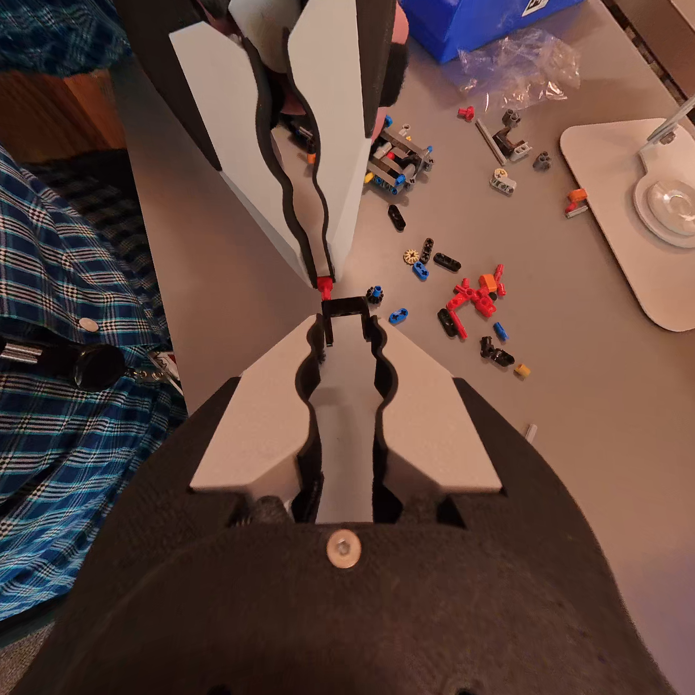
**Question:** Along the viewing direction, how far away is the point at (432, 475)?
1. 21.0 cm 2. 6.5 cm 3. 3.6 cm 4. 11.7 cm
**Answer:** 2

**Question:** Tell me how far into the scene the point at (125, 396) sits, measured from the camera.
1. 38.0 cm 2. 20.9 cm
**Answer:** 2

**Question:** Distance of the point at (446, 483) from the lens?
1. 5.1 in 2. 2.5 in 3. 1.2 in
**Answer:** 2

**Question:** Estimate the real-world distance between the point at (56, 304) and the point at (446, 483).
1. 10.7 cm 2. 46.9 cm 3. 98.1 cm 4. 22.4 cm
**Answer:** 4

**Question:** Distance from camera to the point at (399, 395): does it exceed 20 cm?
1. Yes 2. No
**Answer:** 2

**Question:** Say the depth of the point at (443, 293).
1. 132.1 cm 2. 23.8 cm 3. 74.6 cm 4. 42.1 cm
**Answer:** 2

